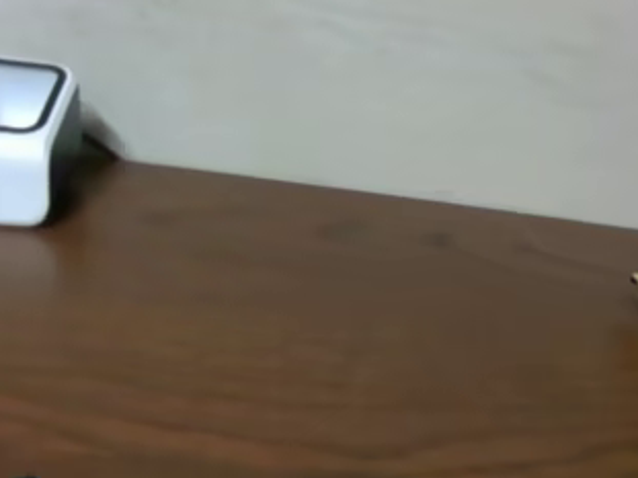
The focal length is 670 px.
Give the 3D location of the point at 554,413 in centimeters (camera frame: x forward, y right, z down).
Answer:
(36.8, 13.7, 10.1)

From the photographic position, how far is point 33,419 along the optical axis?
1.080 ft

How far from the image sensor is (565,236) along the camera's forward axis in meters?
0.578

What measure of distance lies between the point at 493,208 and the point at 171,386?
367 millimetres

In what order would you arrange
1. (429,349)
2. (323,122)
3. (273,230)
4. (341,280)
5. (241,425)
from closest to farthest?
1. (241,425)
2. (429,349)
3. (341,280)
4. (273,230)
5. (323,122)

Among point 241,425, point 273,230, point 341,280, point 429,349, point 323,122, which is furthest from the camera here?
point 323,122

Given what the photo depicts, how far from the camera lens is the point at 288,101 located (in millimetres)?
575

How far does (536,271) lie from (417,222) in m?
0.110

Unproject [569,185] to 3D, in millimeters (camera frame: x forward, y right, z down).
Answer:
(599, 231, -49)

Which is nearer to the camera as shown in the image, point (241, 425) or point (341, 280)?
point (241, 425)

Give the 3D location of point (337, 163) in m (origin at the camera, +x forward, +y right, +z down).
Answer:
(0.598, 0.018, -0.066)

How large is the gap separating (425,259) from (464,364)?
0.129m

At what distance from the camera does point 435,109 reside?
57.3cm

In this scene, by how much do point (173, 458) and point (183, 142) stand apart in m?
0.344

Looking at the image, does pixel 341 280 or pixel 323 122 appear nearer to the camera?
pixel 341 280

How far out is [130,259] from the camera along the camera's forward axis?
469 mm

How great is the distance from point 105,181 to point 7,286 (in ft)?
0.541

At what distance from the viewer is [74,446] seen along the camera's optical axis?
12.48 inches

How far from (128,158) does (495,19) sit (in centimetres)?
33.6

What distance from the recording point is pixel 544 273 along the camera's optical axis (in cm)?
51.6

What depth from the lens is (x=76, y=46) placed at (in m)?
0.567

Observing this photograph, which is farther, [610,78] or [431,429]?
[610,78]

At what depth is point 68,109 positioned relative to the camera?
1.647ft
